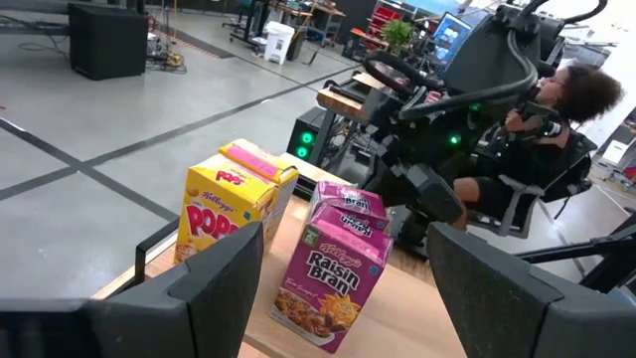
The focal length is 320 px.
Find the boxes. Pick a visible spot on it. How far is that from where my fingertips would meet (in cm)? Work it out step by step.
Where the fingertips would meet: pixel (350, 238), depth ≈ 11.0 cm
Boxes: pixel (337, 261), depth ≈ 26.4 cm
Forward = object depth − fingertip depth = 26.4 − 11.0 = 15.4 cm
Right of the fingertips ≈ 0.4 cm
Down from the fingertips ≈ 4.6 cm
Straight-line distance = √(forward² + right² + down²) = √(15.4² + 0.4² + 4.6²) = 16.1 cm
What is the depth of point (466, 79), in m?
0.256
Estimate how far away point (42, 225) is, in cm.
143.9
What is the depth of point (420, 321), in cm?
38.0
